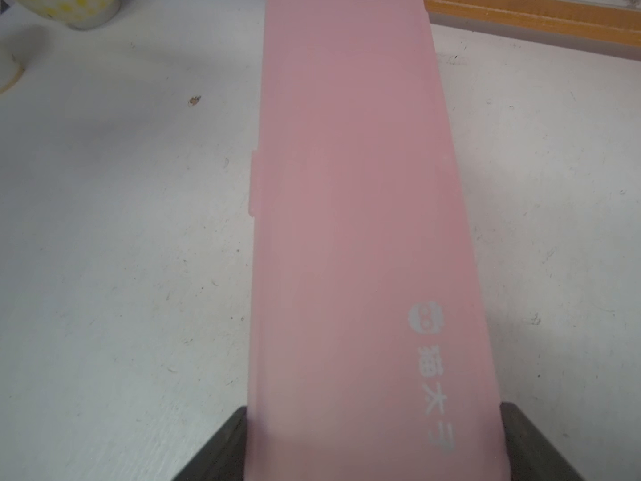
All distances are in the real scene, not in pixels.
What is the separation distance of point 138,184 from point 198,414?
0.154m

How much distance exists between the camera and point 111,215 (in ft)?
0.721

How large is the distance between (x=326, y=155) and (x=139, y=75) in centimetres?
26.1

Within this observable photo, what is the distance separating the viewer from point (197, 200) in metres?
0.209

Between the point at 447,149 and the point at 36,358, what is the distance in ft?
0.789

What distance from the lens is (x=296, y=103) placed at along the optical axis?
115 millimetres

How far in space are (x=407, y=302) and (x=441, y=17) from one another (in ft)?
0.777

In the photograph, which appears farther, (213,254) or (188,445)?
(213,254)

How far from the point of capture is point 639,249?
0.140 metres

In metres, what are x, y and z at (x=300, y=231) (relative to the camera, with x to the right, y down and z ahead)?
(-0.006, -0.002, 0.096)

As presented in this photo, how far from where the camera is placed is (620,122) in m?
0.169

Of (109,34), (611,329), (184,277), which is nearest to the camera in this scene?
(611,329)

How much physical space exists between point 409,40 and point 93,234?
22.4 cm

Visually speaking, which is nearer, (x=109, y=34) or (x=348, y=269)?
(x=348, y=269)

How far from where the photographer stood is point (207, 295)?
18.0cm

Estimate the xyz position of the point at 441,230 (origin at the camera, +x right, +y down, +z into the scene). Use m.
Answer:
(0.039, -0.003, 0.092)

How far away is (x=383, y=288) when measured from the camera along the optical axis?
87mm

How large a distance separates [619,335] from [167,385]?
226 mm

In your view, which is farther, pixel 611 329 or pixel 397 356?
pixel 611 329

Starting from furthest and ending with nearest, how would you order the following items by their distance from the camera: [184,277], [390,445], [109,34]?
[109,34]
[184,277]
[390,445]

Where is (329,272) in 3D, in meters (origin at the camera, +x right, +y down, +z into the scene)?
(0.003, 0.009, 0.089)

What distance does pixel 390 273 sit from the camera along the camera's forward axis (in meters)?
0.088

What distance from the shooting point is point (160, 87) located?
0.874 feet
